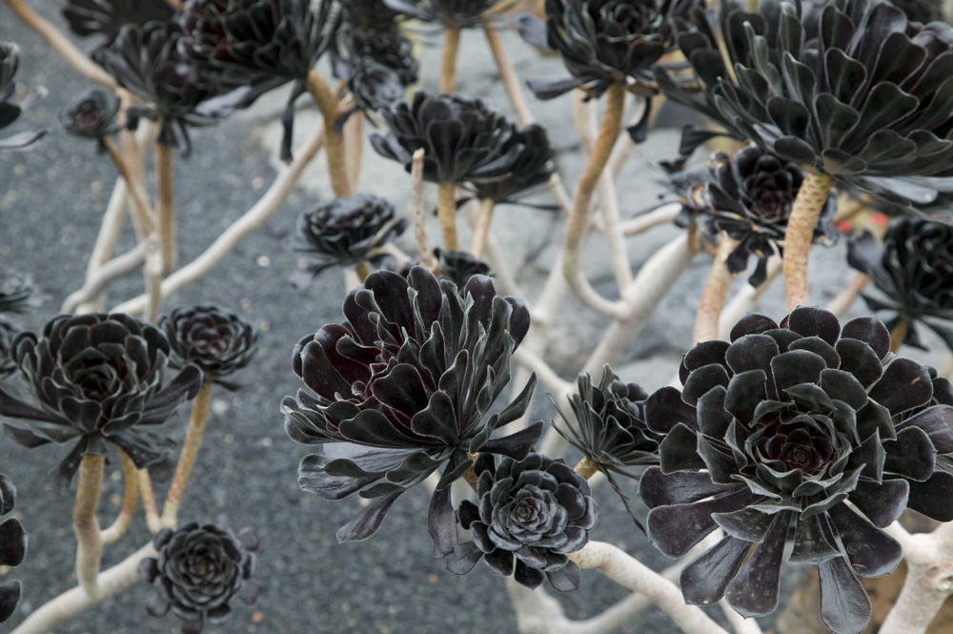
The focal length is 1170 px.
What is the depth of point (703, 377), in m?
0.63
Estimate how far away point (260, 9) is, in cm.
91.4
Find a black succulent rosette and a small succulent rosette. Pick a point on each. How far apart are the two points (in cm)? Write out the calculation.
Black succulent rosette: at (407, 395), depth: about 64.3 cm
Small succulent rosette: at (527, 521), depth: about 68.7 cm
Difference across the image: about 10.2 cm
Depth difference = 68.7 - 64.3 = 4.4 cm
Straight-line distance = sqrt(difference across the image^2 + depth difference^2) = sqrt(10.2^2 + 4.4^2) = 11.1 cm
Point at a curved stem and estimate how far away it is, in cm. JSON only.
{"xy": [187, 454], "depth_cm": 100.8}
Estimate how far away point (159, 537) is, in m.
0.98
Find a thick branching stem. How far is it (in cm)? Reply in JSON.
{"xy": [585, 204], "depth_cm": 103.6}
